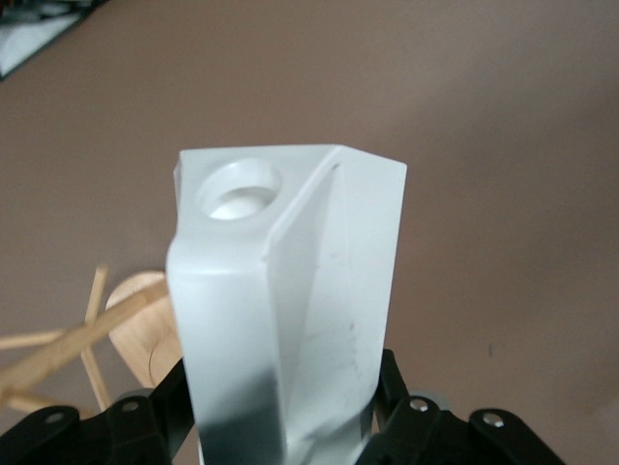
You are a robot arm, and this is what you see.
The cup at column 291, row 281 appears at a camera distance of 110 millimeters.
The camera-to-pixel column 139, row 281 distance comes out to 500 millimeters.
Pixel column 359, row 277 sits 140 millimeters from the camera.
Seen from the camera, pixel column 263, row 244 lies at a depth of 95 millimeters.
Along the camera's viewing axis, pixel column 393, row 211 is 154 millimeters out.
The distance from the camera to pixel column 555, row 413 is 549 millimeters.
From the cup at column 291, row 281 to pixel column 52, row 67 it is 545 millimeters.
